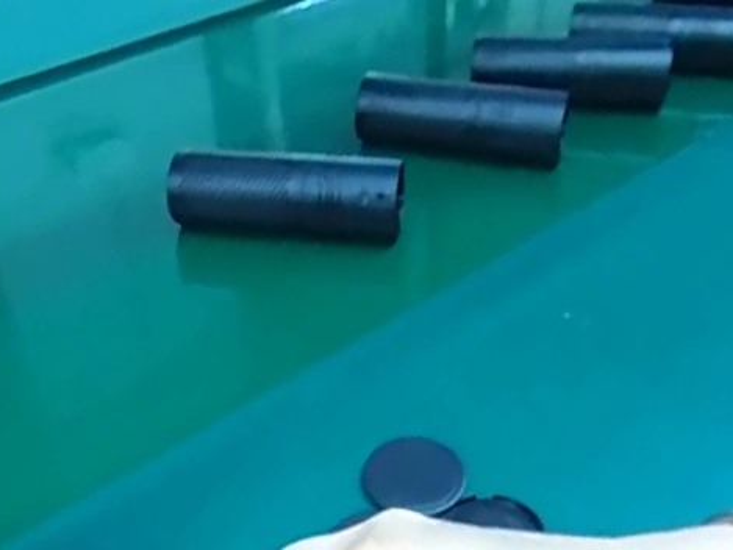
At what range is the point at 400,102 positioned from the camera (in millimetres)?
749

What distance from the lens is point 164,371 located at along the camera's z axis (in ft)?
7.913

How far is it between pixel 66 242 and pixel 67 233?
0.078 ft

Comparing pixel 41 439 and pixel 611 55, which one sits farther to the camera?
pixel 41 439

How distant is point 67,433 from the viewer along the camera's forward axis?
2359 millimetres

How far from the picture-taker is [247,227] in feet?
2.219

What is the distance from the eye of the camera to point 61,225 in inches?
89.58

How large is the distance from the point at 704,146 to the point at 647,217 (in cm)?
8.1

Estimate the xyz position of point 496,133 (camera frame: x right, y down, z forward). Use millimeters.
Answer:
(98, -107, 726)

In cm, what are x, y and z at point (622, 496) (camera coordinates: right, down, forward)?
(29.0, 25.0, 109.6)

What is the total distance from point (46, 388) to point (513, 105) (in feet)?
6.082

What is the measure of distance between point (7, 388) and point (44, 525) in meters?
0.359

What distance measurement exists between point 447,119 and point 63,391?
1.818 m

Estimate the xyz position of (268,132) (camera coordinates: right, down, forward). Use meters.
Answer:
(-0.238, -0.346, 2.304)

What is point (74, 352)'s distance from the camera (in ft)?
7.668

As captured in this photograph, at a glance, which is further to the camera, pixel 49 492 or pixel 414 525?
pixel 49 492

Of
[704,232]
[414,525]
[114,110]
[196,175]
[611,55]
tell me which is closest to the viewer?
[414,525]

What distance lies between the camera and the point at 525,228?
0.829m

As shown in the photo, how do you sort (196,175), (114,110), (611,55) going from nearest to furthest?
1. (196,175)
2. (611,55)
3. (114,110)

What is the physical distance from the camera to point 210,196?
66.3 centimetres

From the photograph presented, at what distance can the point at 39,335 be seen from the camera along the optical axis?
7.475 feet

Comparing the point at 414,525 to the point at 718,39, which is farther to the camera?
the point at 718,39

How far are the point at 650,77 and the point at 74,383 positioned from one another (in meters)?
1.822
